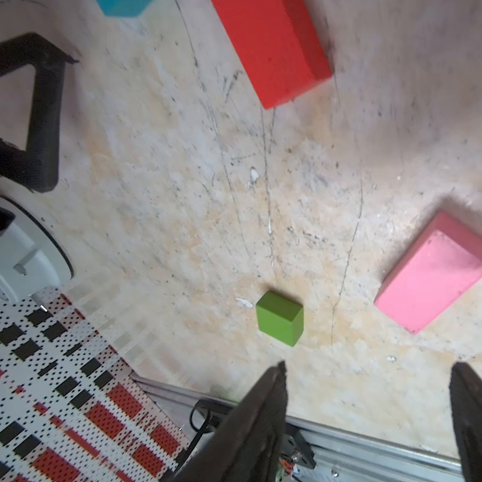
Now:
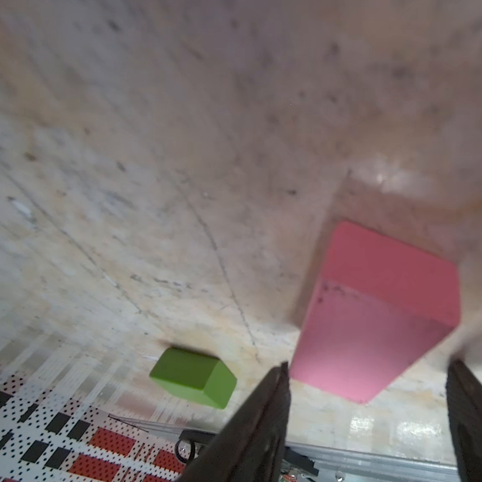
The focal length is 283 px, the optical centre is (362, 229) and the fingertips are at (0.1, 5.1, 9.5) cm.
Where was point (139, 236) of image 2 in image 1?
[316, 202]
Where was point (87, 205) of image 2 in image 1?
[299, 180]
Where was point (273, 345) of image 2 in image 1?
[354, 296]
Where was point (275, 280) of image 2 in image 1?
[384, 243]
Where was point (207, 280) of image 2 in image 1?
[339, 237]
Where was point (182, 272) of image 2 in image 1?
[326, 229]
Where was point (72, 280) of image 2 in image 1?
[240, 224]
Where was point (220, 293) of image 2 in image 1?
[342, 248]
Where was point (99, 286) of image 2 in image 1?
[257, 232]
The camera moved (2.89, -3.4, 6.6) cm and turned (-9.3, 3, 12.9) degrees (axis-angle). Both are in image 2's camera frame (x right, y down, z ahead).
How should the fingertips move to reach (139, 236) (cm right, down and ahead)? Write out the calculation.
In image 1: (316, 202)
Lens distortion: small
Corrected for the turn = (316, 202) rotated by (9.3, -3, -12.9) degrees = (289, 168)
Parallax in x = 289 - 139 = 150 px
Pixels from centre = 289 - 362 = -73 px
Depth = (focal length * move right - pixels from centre * move ahead) / parallax = (283 * 2.89 - (-73) * 6.6) / 150 = (817.87 - (-481.8)) / 150 = 1299.67 / 150 = 8.7 cm
Right of the camera = (x - centre x) * depth / focal length = (139 - 362) * 8.7 / 283 = -6.9 cm
Down from the camera = (y - centre y) * depth / focal length = (236 - 229) * 8.7 / 283 = 0.2 cm
Offset = (right, down, depth) - fingertips = (-6.9, 0.2, 8.7) - (0.1, 5.1, 9.5) = (-7.0, -4.9, -0.8) cm
If I closed now, would that point be between the fingertips? no
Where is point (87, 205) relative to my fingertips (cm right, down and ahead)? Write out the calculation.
In image 1: (299, 180)
Lens distortion: small
Corrected for the turn = (299, 180) rotated by (9.3, -3, -12.9) degrees = (265, 148)
Parallax in x = 265 - 87 = 178 px
Pixels from centre = 265 - 362 = -97 px
Depth = (focal length * move right - pixels from centre * move ahead) / parallax = (283 * 2.89 - (-97) * 6.6) / 178 = (817.87 - (-640.2)) / 178 = 1458.07 / 178 = 8.2 cm
Right of the camera = (x - centre x) * depth / focal length = (87 - 362) * 8.2 / 283 = -8.0 cm
Down from the camera = (y - centre y) * depth / focal length = (205 - 229) * 8.2 / 283 = -0.7 cm
Offset = (right, down, depth) - fingertips = (-8.0, -0.7, 8.2) - (0.1, 5.1, 9.5) = (-8.1, -5.8, -1.3) cm
If I closed now, would that point be between the fingertips? no
